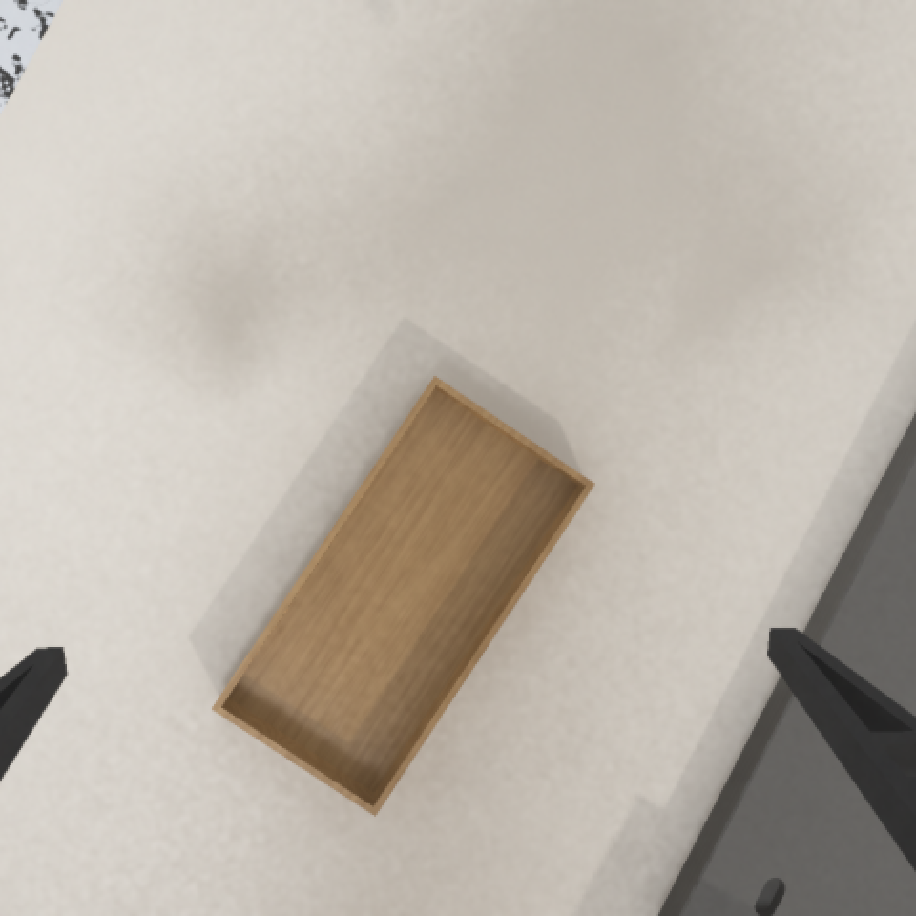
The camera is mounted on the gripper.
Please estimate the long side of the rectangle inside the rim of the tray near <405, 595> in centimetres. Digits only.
9.0
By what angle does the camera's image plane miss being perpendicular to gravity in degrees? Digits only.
4
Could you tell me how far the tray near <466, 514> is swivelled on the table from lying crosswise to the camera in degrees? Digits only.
56
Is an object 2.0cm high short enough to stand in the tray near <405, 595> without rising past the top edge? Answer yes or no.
no
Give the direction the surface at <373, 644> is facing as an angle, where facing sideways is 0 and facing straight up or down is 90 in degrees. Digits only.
90
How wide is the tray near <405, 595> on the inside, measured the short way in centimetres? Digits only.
4.2
